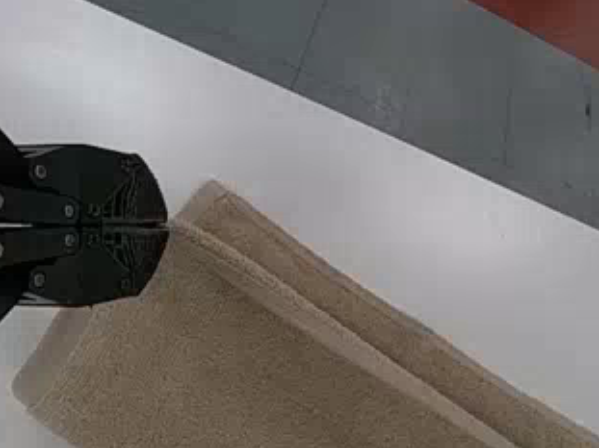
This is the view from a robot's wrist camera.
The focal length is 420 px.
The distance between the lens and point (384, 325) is 308mm.
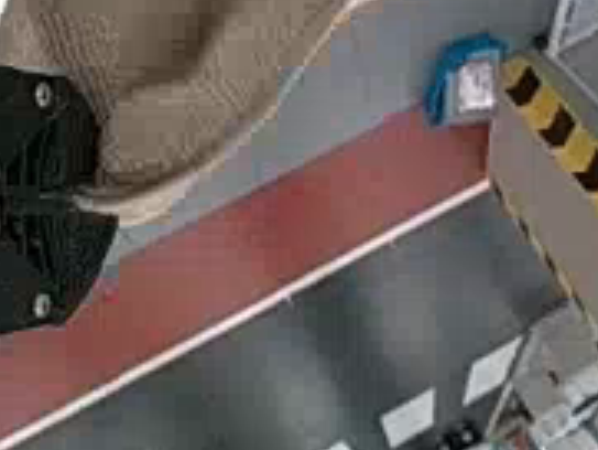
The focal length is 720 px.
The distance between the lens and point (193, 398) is 3723mm.
